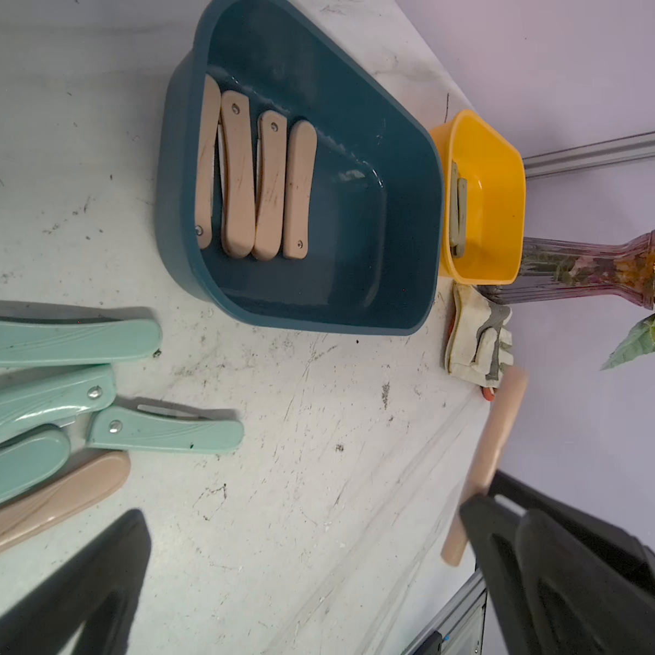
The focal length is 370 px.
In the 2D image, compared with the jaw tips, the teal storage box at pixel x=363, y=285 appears higher.
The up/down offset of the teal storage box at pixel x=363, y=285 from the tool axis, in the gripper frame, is 0.044 meters down.
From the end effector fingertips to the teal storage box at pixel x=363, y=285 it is 0.281 meters.
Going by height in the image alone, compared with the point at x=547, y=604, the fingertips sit higher.
